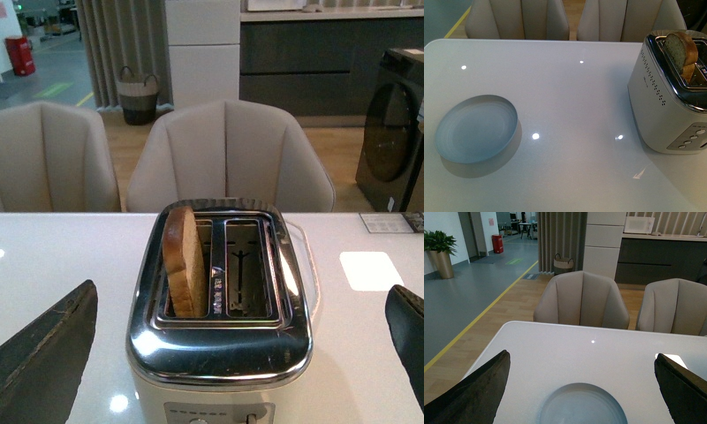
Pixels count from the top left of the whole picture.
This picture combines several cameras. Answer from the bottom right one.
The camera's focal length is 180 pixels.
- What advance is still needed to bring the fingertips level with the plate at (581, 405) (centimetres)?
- About 20.2 cm
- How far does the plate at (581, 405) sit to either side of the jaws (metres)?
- 0.032 m right
